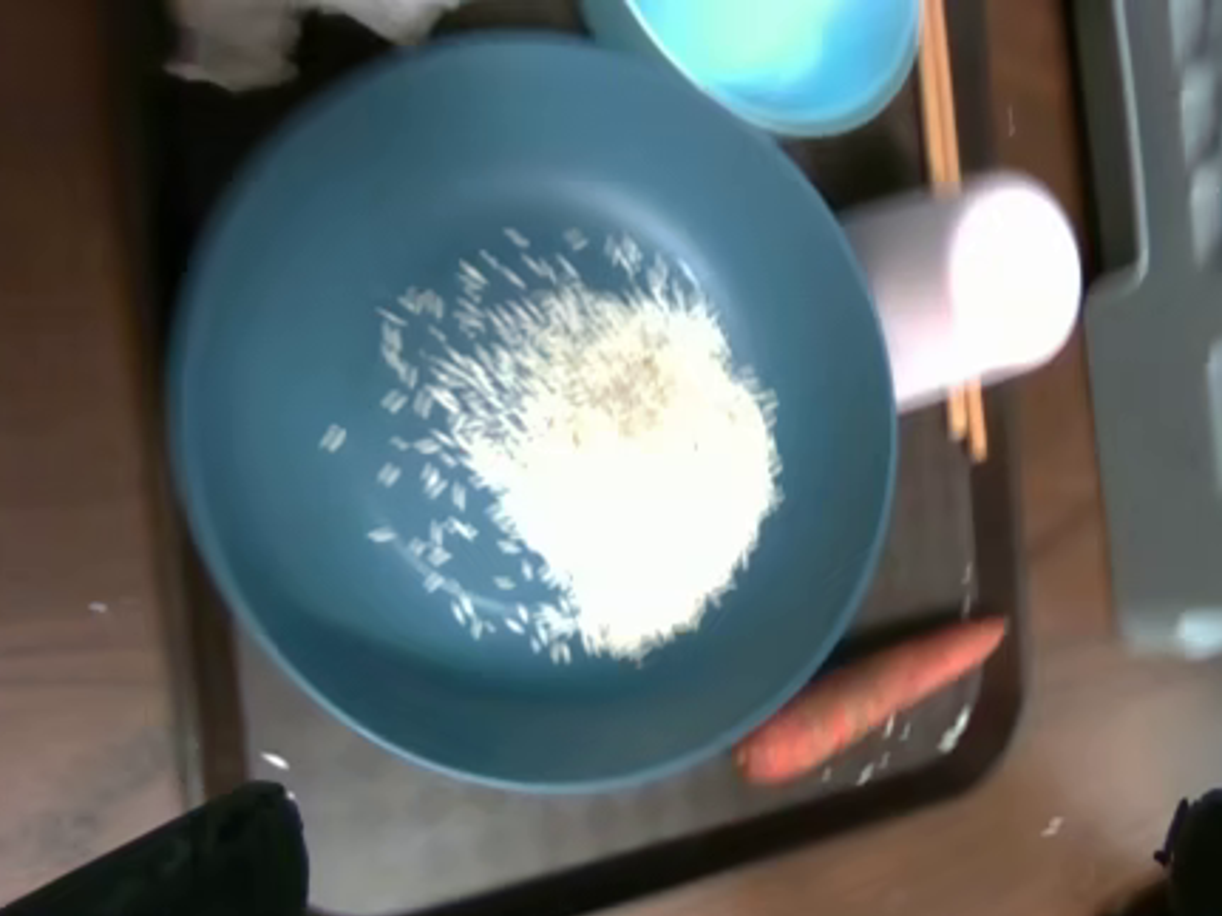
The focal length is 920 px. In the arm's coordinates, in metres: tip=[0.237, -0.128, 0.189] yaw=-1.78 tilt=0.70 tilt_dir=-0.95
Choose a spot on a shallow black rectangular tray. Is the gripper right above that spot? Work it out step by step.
Shallow black rectangular tray: pixel (647, 838)
Where the gripper would land: (401, 654)
Error right in the image ≈ 0.083 m
Error up in the image ≈ -0.066 m
Image right, in the arm's axes = (cos(yaw), sin(yaw)) = (cos(-1.78), sin(-1.78)) = (-0.208, -0.978)
Image up, in the arm's axes = (-sin(yaw), cos(yaw)) = (0.978, -0.208)
Move = error right · image right + error up · image up = 0.083 · (-0.208, -0.978) + (-0.066) · (0.978, -0.208) = (-0.082, -0.067) m
Target = tip + move = (0.237, -0.128) + (-0.082, -0.067) = (0.155, -0.195) m
Distance to move = √((-0.082)² + (-0.067)²) = 0.106 m
Lined up (within 0.02 m)? 0.106 ≥ 0.02, so no
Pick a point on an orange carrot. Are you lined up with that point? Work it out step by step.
Orange carrot: pixel (897, 676)
Where the gripper would land: (401, 654)
Error right in the image ≈ 0.169 m
Error up in the image ≈ -0.014 m
Image right, in the arm's axes = (cos(yaw), sin(yaw)) = (cos(-1.78), sin(-1.78)) = (-0.208, -0.978)
Image up, in the arm's axes = (-sin(yaw), cos(yaw)) = (0.978, -0.208)
Move = error right · image right + error up · image up = 0.169 · (-0.208, -0.978) + (-0.014) · (0.978, -0.208) = (-0.049, -0.162) m
Target = tip + move = (0.237, -0.128) + (-0.049, -0.162) = (0.188, -0.290) m
Distance to move = √((-0.049)² + (-0.162)²) = 0.169 m
Lined up (within 0.02 m)? 0.169 ≥ 0.02, so no
